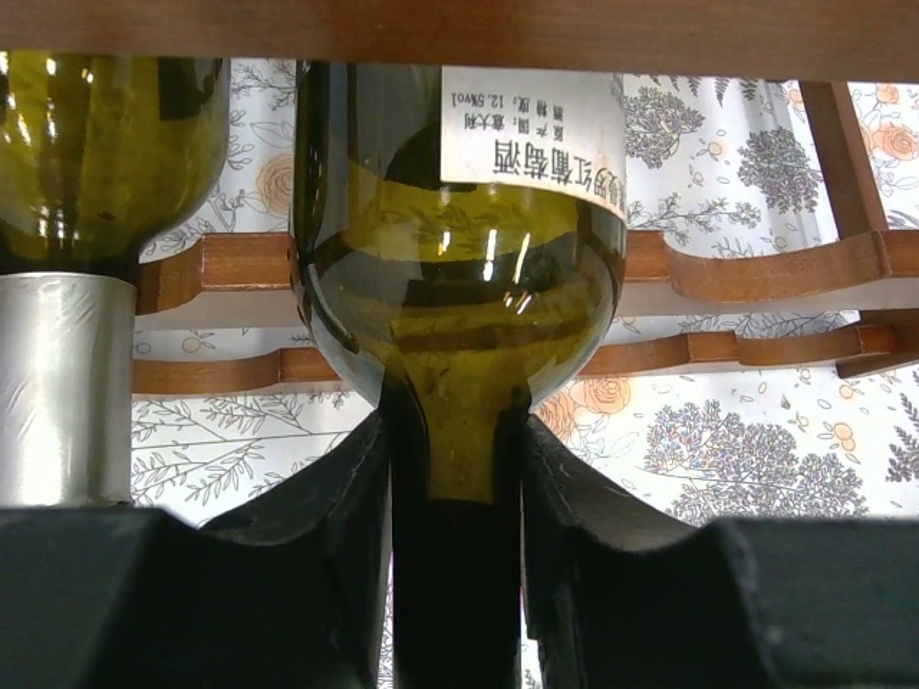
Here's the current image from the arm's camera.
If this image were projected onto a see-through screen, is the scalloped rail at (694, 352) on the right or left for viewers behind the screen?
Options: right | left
left
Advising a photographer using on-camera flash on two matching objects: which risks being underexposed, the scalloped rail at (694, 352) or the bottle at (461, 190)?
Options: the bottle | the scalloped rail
the scalloped rail
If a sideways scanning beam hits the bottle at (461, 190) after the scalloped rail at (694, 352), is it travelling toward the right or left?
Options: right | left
left
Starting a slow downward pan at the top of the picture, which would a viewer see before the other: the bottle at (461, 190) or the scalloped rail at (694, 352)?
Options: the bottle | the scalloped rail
the bottle
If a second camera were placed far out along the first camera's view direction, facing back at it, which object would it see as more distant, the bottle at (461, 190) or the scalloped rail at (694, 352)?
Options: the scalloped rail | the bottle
the bottle
